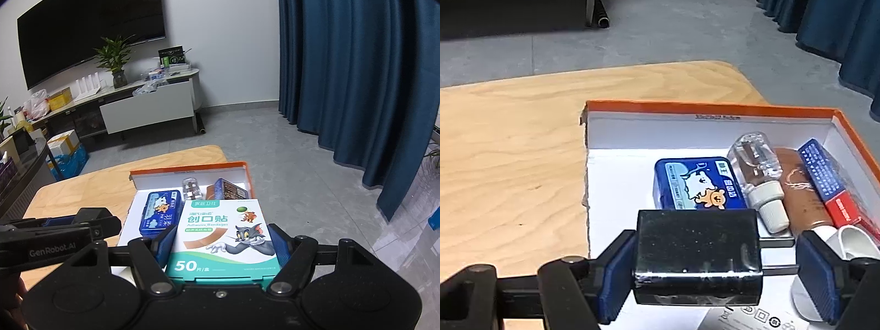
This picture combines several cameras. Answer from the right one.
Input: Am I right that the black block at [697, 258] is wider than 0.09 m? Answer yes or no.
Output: No
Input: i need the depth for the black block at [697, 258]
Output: 13.5 cm
